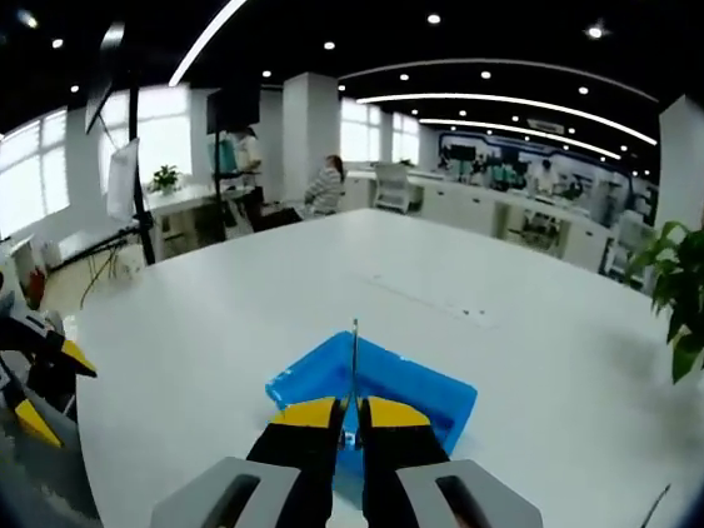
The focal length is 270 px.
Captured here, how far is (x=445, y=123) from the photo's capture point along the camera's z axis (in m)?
5.38

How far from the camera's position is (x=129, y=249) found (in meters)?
0.46

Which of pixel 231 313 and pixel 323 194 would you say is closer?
pixel 231 313

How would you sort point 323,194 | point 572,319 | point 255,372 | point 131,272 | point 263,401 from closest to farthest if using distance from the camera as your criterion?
point 263,401
point 255,372
point 572,319
point 131,272
point 323,194

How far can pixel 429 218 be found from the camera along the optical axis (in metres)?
2.69

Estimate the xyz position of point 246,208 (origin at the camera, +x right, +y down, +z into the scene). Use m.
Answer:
(-1.005, -0.539, 2.363)

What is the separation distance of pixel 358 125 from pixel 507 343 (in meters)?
5.86

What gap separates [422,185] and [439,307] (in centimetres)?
247.1

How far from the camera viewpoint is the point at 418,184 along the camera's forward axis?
8.948 ft

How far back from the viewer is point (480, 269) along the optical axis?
0.61 metres

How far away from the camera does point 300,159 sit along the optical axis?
3973 millimetres

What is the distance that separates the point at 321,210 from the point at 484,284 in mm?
1761

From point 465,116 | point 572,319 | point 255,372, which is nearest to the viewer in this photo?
point 255,372

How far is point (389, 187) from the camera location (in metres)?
2.94

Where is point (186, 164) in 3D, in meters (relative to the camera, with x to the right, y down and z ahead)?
(-2.695, -1.656, 3.510)

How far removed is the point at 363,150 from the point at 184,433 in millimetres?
6032

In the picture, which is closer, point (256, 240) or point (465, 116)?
point (256, 240)

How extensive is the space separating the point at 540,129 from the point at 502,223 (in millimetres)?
3506

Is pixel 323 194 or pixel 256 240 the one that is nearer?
pixel 256 240

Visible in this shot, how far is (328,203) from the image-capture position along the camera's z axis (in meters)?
2.15

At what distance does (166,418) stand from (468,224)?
265.8 centimetres

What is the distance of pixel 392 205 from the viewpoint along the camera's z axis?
2980 mm

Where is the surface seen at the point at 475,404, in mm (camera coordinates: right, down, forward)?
(144, 161, 251)
